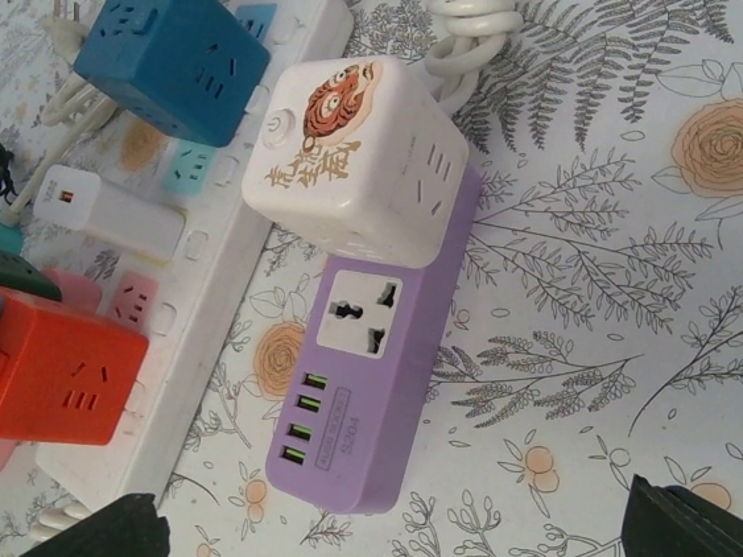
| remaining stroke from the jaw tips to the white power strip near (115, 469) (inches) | 5.8 |
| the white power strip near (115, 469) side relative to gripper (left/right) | left |
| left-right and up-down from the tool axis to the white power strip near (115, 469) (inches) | 5.7 left / 4.5 down |
